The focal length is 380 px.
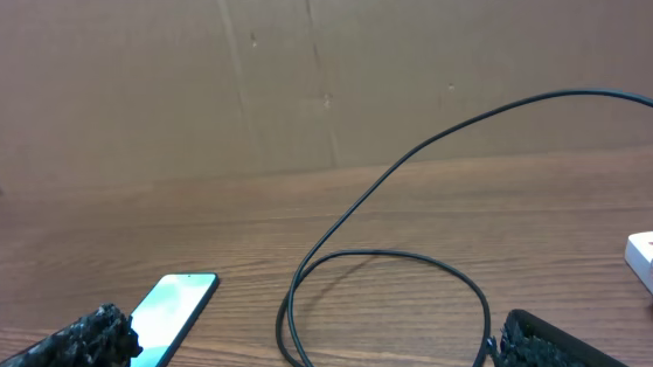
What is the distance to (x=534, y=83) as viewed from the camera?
1.749ft

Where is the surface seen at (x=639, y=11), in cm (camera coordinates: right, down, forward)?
(38.6, -21.3, 47.4)

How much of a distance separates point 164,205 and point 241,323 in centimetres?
36.7

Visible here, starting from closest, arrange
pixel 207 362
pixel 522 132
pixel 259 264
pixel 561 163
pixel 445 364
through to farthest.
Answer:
pixel 445 364 → pixel 207 362 → pixel 259 264 → pixel 561 163 → pixel 522 132

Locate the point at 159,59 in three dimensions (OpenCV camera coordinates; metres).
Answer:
(-0.290, -0.216, 0.652)

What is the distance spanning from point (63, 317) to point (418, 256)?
0.400 meters

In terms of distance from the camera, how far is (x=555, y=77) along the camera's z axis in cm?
52.4

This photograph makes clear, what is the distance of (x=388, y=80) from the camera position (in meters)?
0.578

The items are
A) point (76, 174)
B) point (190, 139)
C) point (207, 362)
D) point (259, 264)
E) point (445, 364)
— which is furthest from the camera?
point (76, 174)

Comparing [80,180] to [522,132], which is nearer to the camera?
[522,132]

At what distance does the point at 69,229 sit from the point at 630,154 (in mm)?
864

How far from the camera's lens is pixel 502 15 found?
0.509 metres

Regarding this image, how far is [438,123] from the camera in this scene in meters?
0.587

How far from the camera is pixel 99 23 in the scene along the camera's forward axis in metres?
0.651

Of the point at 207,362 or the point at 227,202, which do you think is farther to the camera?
the point at 227,202

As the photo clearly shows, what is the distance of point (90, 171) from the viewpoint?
79.7cm

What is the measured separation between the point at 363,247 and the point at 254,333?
15.6 cm

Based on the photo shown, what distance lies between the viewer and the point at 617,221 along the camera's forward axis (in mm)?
394

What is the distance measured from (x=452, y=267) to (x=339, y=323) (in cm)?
12.8

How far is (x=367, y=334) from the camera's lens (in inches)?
12.60

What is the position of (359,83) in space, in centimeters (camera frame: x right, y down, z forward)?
(5.1, -15.5, 59.1)

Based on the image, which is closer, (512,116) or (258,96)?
(512,116)

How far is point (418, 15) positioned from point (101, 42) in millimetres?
546
